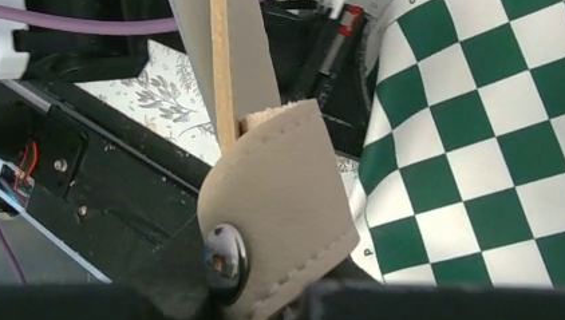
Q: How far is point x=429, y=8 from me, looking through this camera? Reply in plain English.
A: The range from the camera to point x=429, y=8 is 0.439 m.
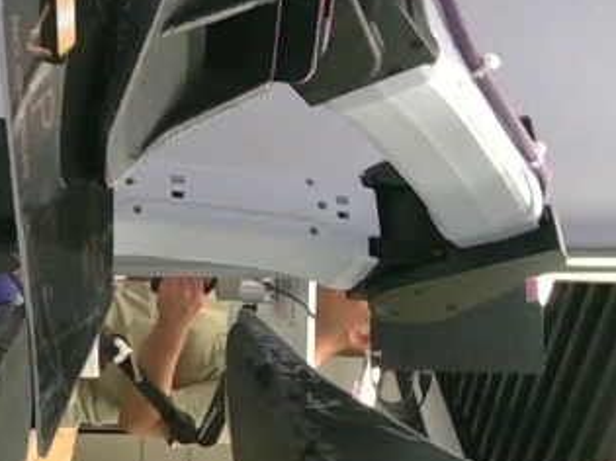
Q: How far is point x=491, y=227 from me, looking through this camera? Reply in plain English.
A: The range from the camera to point x=491, y=227 is 0.498 m.
